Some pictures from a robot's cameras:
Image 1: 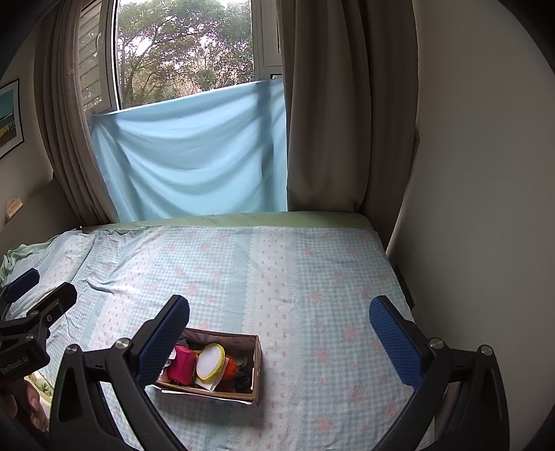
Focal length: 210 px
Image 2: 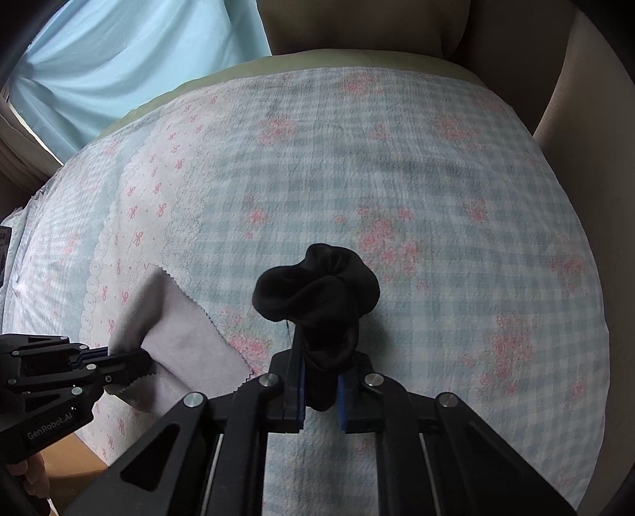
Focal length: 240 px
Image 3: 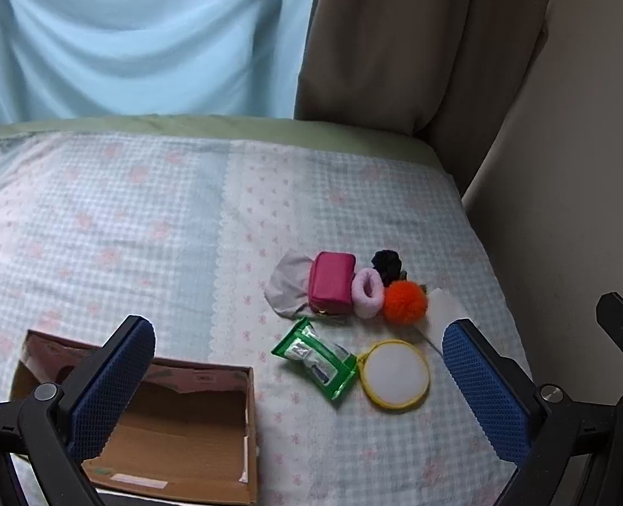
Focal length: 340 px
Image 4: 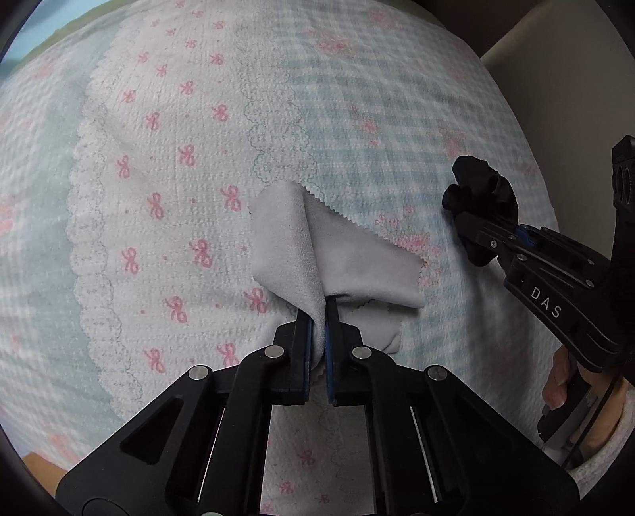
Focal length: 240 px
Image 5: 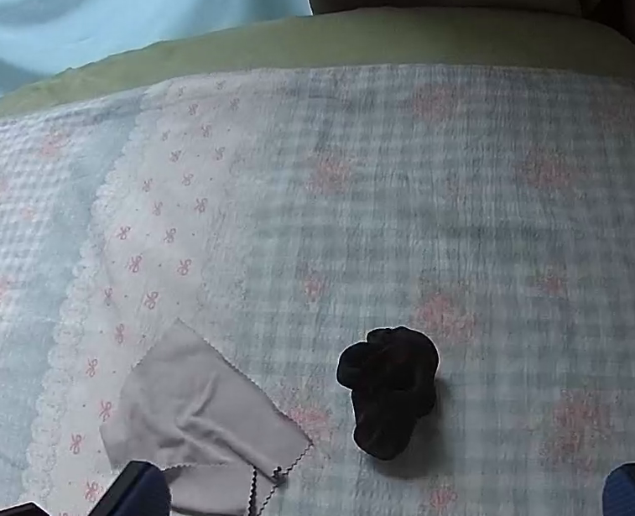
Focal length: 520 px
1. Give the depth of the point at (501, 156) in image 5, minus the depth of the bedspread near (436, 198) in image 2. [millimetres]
228 millimetres
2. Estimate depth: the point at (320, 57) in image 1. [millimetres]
569 millimetres
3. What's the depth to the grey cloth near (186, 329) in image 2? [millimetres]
151 millimetres
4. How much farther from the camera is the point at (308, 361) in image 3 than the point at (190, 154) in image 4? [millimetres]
332 millimetres
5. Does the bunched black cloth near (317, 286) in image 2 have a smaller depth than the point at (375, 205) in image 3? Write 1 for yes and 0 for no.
1
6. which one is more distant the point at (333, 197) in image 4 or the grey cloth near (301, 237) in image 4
the point at (333, 197) in image 4
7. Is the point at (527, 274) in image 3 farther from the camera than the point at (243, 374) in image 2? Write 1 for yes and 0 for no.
1
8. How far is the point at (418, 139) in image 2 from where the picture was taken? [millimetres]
179 millimetres
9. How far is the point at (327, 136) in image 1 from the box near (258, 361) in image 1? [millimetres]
814 millimetres
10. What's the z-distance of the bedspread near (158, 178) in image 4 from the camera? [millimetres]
121 millimetres
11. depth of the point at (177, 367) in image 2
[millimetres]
140 millimetres
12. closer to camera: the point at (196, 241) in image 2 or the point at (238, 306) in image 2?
the point at (238, 306) in image 2
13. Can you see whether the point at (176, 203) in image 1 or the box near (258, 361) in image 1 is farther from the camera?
the point at (176, 203) in image 1
